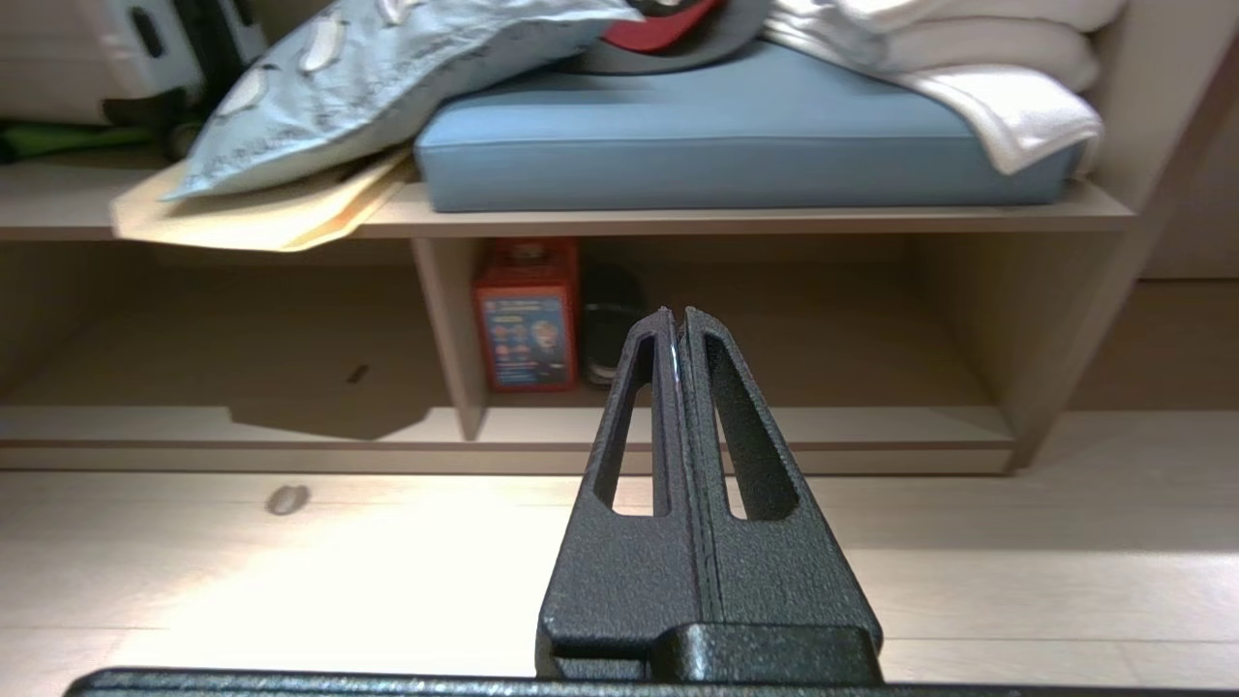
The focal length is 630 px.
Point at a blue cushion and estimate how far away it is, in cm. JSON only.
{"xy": [763, 132], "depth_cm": 66.2}
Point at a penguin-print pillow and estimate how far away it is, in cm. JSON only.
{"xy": [342, 93], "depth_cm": 71.1}
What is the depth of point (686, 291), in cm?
118.6
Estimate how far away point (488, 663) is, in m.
0.738
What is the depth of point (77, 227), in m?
0.711
